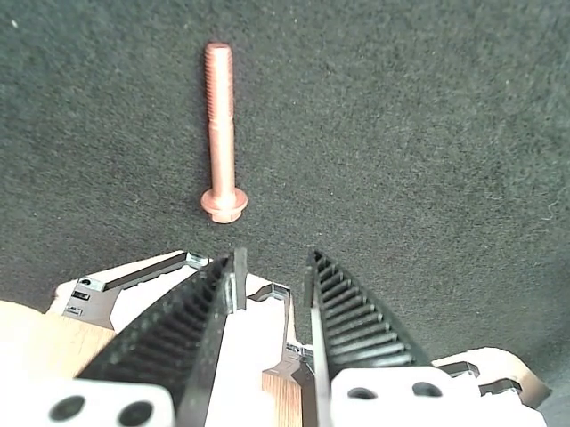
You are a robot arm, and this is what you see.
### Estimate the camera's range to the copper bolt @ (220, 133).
0.157m

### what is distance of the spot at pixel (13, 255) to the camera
0.224m

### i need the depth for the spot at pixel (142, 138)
0.171m

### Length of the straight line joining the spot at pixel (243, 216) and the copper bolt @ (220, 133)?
0.051m

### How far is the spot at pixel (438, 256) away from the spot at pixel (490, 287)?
0.039m

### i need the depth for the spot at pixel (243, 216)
0.195m

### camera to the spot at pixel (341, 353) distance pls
0.088m

